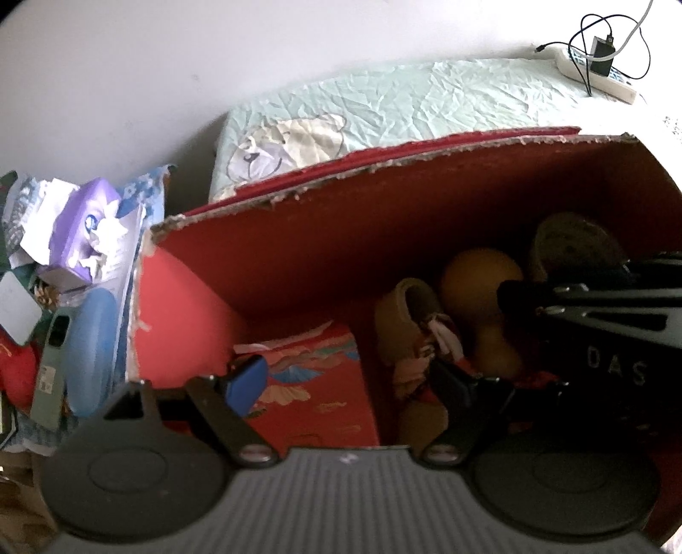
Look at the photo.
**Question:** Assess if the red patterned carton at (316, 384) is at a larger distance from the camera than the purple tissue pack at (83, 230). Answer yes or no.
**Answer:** No

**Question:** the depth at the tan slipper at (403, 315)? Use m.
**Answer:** Roughly 0.19 m

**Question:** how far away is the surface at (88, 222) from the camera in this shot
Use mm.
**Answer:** Roughly 284 mm

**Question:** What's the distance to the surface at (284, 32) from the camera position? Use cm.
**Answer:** Roughly 31 cm

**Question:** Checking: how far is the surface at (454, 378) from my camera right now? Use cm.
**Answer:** Roughly 11 cm

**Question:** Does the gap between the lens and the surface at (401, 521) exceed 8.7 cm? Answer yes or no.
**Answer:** No

